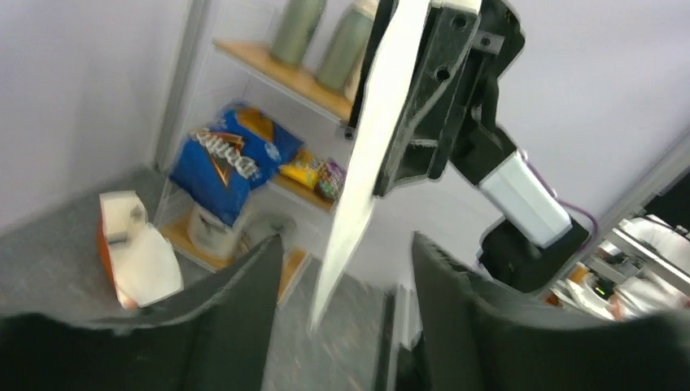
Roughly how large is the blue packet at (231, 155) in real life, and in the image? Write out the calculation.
Physical span ≈ 20.8 cm
Edge pixels: (193, 199), (266, 117)
Span in the image = √((266 − 193)² + (199 − 117)²) = 110 px
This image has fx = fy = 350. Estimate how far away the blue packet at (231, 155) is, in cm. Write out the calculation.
Depth = focal length × physical span / span in the image = 350 × 20.8 / 110 = 66.2 cm
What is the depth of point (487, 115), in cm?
31.4
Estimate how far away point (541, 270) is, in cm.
45.6
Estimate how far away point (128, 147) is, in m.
0.805
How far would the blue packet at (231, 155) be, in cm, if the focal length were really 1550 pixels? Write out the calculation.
Depth = focal length × physical span / span in the image = 1550 × 20.8 / 110 = 293.1 cm
